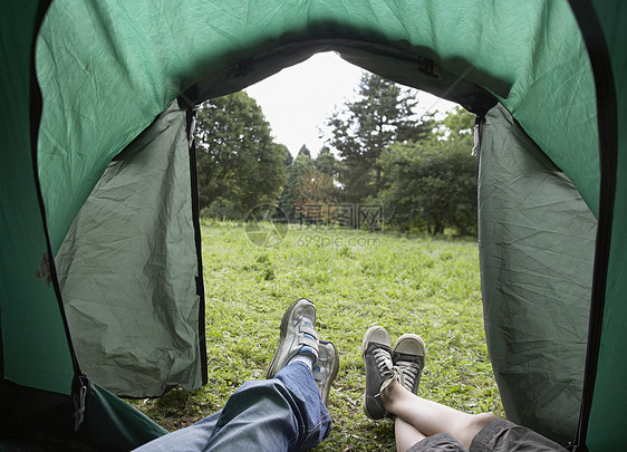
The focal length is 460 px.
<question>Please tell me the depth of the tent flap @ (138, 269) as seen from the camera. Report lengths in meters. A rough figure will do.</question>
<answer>1.3 m</answer>
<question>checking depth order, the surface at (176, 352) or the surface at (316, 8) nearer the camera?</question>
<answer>the surface at (316, 8)</answer>
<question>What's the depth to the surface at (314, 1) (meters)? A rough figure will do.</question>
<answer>1.2 m</answer>
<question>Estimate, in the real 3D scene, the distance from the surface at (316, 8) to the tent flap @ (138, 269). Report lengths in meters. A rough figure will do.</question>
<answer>0.9 m</answer>
